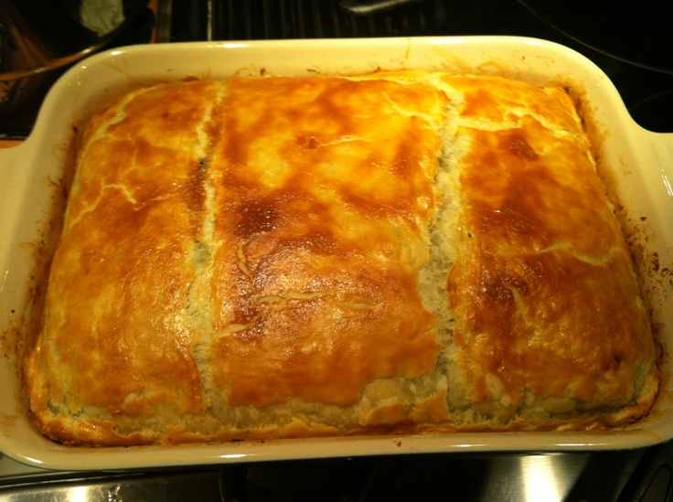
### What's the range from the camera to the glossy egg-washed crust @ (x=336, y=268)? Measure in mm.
Depth: 337 millimeters.

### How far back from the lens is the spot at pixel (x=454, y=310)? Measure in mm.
Maybe 337 millimeters.

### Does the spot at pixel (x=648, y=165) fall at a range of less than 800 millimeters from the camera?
yes

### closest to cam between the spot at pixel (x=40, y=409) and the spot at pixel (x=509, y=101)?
The spot at pixel (x=40, y=409) is in front.

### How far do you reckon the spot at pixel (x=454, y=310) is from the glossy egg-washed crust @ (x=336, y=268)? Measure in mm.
Best guess: 65 millimeters.

